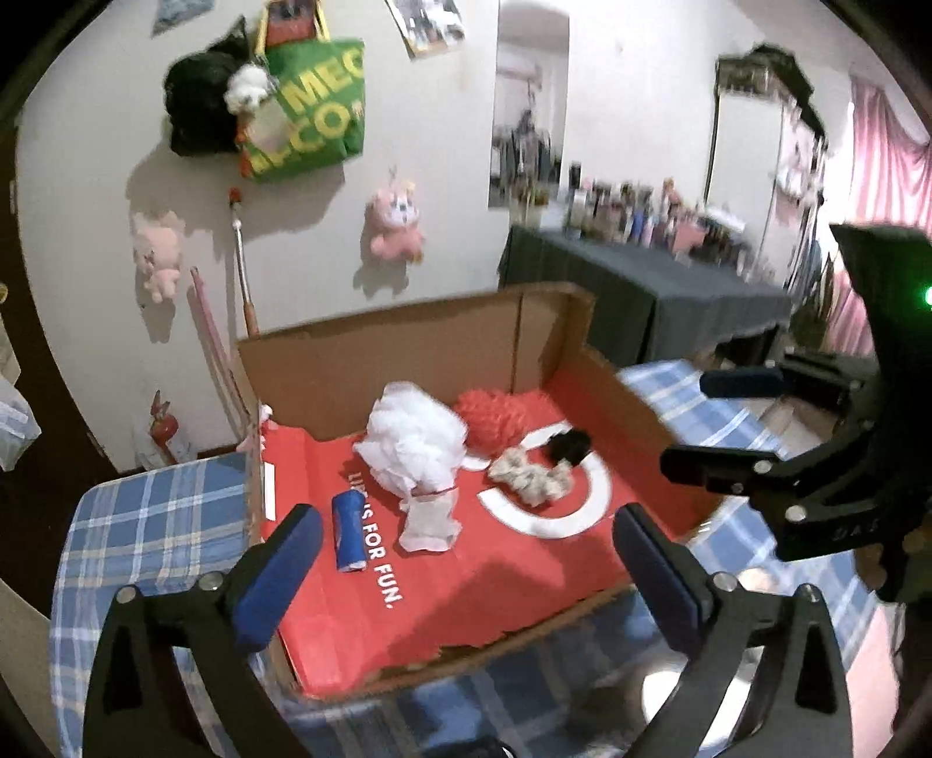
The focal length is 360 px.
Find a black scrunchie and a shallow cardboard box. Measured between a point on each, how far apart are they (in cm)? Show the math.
Black scrunchie: at (568, 446), depth ≈ 34.7 cm
Shallow cardboard box: at (409, 345), depth ≈ 34.5 cm
Difference in the image plane ≈ 18.8 cm
Depth difference = 34.7 − 34.5 = 0.2 cm
Straight-line distance = √(difference in the image plane² + depth difference²) = √(18.8² + 0.2²) = 18.8 cm
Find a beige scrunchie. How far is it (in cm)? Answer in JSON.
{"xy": [532, 474], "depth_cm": 32.1}
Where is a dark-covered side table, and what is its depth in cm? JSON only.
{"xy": [642, 280], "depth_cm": 77.7}
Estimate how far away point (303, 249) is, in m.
0.96
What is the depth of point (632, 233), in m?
1.19
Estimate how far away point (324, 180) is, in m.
0.85
